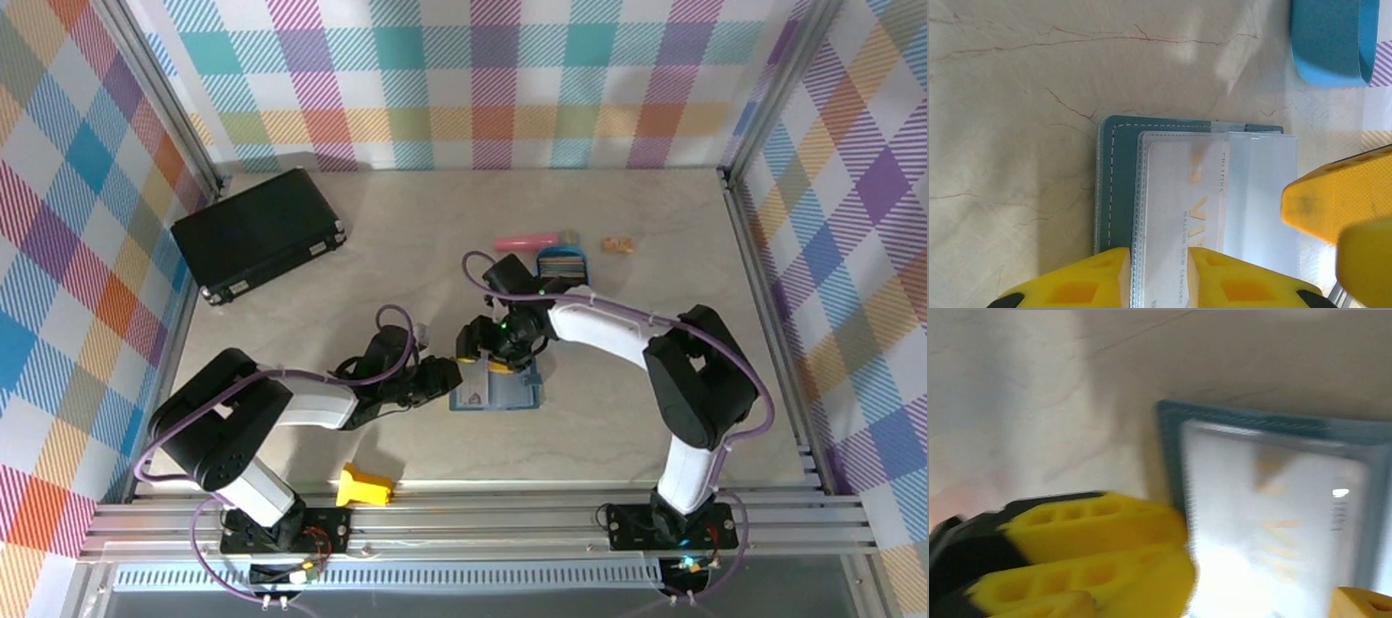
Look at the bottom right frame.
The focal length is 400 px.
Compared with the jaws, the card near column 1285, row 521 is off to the right.
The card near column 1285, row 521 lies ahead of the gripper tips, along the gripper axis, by 32 millimeters.
